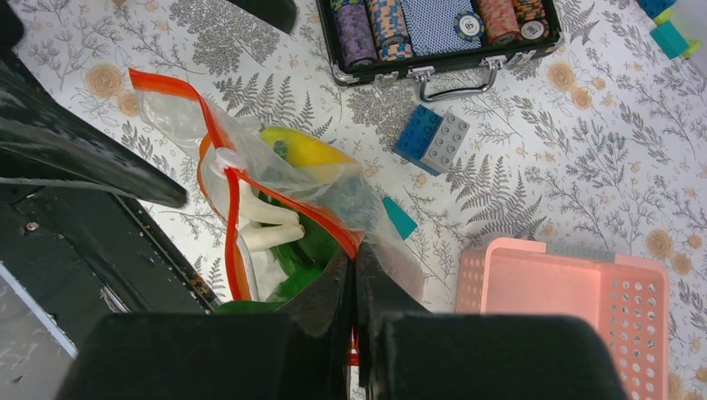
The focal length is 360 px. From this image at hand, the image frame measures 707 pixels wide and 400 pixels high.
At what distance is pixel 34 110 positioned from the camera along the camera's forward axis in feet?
0.306

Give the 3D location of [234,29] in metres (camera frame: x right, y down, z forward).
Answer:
(-0.149, -0.212, 0.435)

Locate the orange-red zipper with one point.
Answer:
(167, 86)

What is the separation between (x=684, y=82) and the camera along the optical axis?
0.517 m

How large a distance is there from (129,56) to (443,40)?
0.373 metres

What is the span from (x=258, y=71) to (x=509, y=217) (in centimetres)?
36.0

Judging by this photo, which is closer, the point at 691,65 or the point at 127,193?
the point at 127,193

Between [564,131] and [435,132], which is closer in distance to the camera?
[435,132]

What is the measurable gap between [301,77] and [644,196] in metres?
0.485

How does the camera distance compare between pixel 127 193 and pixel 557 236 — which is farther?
pixel 557 236

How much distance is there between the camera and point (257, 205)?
162mm

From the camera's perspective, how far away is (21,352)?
0.362m

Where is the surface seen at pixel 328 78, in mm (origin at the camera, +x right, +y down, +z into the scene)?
(-36, -155, 444)

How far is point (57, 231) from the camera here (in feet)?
1.243

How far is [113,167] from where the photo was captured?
0.357 feet

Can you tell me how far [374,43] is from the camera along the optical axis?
1.410 feet

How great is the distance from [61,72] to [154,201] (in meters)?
0.407

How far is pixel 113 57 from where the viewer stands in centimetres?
41.2
